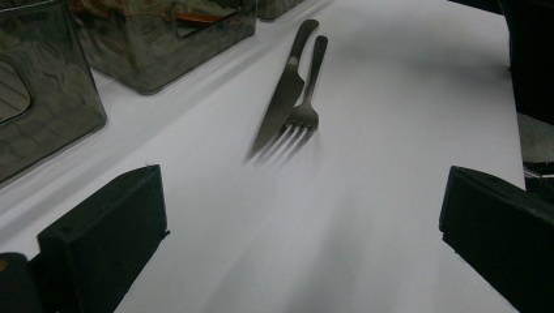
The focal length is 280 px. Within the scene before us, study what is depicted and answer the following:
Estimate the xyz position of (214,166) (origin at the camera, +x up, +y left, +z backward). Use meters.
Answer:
(-0.006, 0.038, -0.175)

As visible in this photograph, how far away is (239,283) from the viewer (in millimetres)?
130

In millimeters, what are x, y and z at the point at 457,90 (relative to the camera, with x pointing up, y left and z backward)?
(66, -179, -279)

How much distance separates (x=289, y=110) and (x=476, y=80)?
0.223 meters

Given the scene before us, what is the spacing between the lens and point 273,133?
0.645 feet

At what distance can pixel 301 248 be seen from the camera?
146 mm

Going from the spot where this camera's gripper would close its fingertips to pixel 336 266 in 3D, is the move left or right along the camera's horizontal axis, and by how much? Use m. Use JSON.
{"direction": "right", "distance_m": 0.020}

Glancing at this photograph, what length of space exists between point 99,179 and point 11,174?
0.135 ft

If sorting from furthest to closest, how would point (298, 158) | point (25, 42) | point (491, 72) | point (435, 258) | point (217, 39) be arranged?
1. point (491, 72)
2. point (217, 39)
3. point (298, 158)
4. point (435, 258)
5. point (25, 42)

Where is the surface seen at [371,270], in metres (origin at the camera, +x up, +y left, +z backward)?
(-0.057, -0.048, -0.142)

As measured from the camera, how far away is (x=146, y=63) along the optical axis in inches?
7.64

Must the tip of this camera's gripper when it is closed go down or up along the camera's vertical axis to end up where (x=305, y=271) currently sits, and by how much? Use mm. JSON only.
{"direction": "down", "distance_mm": 49}

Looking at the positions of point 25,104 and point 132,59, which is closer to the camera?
point 25,104

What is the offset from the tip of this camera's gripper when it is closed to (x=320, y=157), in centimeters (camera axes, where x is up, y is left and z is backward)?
(0.7, -2.0, -7.8)

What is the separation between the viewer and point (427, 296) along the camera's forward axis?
13.7 centimetres

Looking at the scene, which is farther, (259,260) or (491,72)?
(491,72)

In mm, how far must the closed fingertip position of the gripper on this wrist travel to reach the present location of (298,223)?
51

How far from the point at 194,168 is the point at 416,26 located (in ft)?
1.194

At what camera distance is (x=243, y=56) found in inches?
10.60

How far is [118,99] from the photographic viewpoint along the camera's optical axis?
20.5 centimetres

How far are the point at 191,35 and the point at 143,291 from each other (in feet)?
0.588

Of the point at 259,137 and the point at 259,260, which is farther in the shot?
the point at 259,137

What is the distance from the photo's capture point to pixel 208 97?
22.1cm

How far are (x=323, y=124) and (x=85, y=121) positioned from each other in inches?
6.23

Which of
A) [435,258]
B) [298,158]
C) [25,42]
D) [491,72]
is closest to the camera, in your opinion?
[25,42]

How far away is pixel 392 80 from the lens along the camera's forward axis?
0.275 m

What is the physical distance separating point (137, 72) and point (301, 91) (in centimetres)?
12.3
